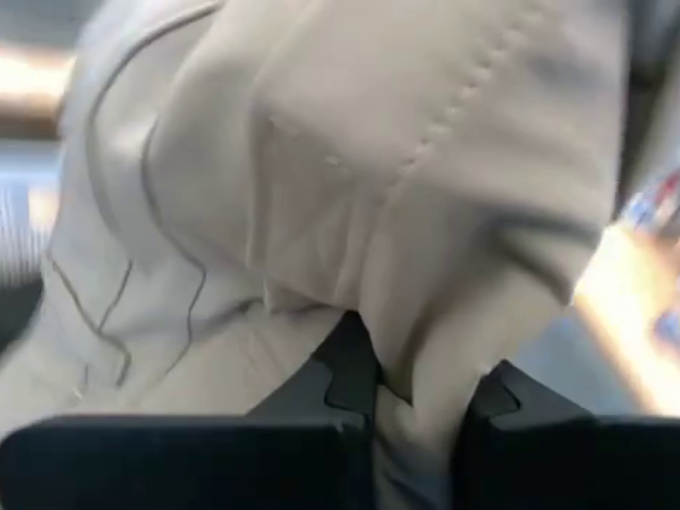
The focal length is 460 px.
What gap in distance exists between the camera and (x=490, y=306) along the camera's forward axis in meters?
0.085

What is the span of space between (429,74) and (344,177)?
26 millimetres

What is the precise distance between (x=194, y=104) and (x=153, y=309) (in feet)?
0.231

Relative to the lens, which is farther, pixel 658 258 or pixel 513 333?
pixel 658 258

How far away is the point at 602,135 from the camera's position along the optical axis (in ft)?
0.285

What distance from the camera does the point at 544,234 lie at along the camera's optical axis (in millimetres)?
84

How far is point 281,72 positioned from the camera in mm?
99

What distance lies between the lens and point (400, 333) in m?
0.089

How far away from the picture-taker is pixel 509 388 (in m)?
0.064

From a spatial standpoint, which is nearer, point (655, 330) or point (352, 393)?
point (352, 393)

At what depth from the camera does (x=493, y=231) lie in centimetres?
8.5

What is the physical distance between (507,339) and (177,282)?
0.332 ft

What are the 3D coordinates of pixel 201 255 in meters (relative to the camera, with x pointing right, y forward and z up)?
(-0.040, 0.134, 0.000)

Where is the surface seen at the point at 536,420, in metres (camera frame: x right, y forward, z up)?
(0.024, 0.056, -0.020)

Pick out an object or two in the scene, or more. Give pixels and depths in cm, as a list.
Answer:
- beige-tan garment (418,356): 8.4 cm

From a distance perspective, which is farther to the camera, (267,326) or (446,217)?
(267,326)

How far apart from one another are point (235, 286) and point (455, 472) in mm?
81

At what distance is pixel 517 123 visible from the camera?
85mm
